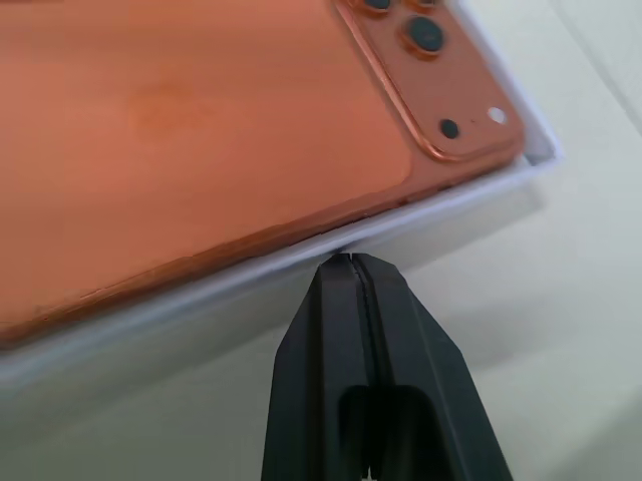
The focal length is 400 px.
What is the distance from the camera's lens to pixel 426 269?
0.376 feet

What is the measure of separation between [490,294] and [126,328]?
99mm

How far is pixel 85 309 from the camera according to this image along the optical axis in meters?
0.073

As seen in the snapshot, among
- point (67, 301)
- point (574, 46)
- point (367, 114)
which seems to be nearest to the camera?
point (67, 301)

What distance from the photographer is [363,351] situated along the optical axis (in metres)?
0.063

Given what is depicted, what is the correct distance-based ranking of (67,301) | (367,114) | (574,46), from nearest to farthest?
(67,301)
(367,114)
(574,46)

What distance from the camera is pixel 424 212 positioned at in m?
0.107

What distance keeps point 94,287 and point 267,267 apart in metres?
0.033

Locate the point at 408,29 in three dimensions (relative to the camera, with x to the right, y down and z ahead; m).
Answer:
(0.028, -0.062, 0.116)

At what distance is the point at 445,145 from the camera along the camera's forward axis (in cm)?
10.6

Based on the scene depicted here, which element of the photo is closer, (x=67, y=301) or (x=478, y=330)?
(x=67, y=301)

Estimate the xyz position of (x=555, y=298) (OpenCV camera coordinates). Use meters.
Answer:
(0.078, 0.019, 0.127)

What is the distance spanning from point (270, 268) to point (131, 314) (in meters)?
0.029

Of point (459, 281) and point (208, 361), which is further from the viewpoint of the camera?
point (459, 281)

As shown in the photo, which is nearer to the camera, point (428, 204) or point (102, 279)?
point (102, 279)

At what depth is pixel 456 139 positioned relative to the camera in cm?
10.7

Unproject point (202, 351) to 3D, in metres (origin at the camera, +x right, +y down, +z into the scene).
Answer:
(-0.025, 0.025, 0.088)

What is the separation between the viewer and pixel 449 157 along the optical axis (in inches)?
4.16

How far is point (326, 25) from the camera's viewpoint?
0.114m

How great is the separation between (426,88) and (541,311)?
0.253 feet

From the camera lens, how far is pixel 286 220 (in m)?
0.086

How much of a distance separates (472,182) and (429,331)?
0.064m

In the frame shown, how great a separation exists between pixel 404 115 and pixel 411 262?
0.040 meters
